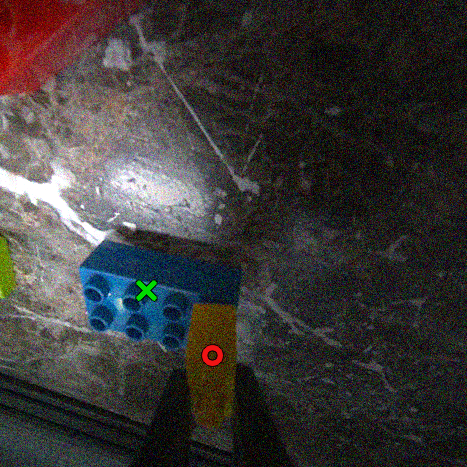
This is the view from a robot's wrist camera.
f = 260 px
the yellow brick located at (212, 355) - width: 1.6 centimeters
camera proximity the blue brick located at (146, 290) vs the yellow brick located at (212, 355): the yellow brick
